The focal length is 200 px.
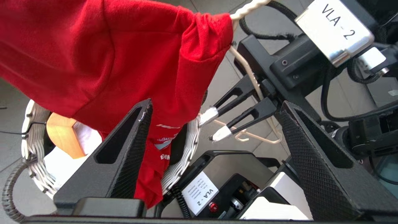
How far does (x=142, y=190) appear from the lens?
1.394 ft

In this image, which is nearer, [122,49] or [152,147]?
[122,49]

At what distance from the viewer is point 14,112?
0.642m

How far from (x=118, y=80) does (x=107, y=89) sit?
2.1cm

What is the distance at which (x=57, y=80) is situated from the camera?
0.214m

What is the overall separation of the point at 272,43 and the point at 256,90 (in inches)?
38.69

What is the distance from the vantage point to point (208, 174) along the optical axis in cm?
63.4

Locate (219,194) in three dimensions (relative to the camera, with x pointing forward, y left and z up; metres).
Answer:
(0.656, -0.063, -0.257)

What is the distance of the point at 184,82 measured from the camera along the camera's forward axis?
189 mm

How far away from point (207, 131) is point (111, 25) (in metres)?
0.778

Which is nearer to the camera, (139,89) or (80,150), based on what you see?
(139,89)

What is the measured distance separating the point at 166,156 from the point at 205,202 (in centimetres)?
25.0

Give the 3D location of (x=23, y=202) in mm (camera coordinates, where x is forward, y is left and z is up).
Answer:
(649, 571, -284)

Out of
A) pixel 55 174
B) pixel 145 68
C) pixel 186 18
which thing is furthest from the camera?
pixel 55 174

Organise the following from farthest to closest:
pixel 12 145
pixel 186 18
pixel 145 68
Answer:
1. pixel 12 145
2. pixel 145 68
3. pixel 186 18

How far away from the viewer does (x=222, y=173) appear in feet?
2.157

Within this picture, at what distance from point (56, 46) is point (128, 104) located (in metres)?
0.088

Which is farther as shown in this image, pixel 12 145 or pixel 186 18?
pixel 12 145

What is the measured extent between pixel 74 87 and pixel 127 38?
0.311 ft

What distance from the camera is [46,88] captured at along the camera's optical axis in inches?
8.83

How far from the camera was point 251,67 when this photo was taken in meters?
0.224

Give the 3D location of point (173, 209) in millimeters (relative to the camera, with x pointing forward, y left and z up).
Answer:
(584, 78, -272)

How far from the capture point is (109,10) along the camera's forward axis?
15.4 centimetres
